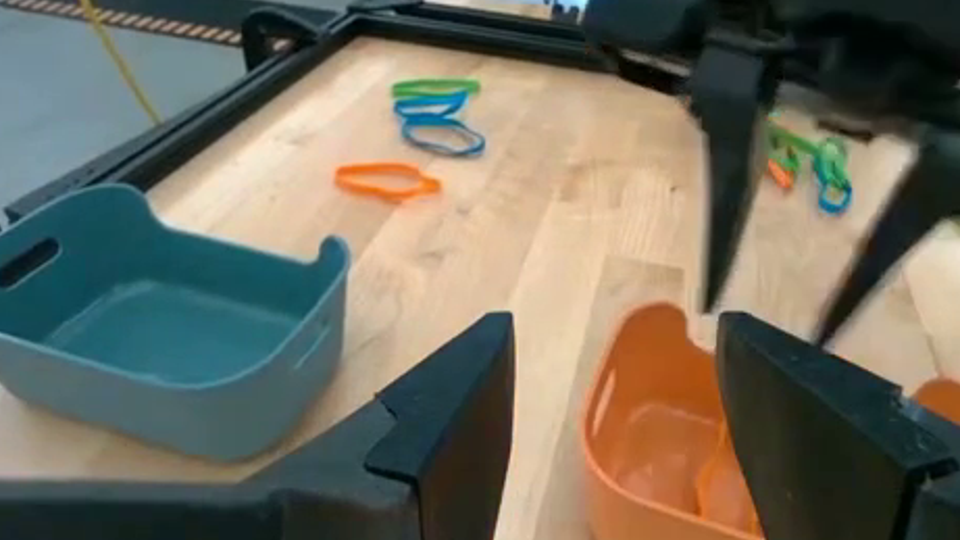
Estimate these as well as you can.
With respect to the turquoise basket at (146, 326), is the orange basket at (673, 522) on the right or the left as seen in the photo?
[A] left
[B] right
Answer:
B
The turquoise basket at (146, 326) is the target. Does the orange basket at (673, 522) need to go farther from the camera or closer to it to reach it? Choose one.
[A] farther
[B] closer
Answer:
A
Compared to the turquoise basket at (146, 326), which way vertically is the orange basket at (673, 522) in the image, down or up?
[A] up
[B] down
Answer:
B
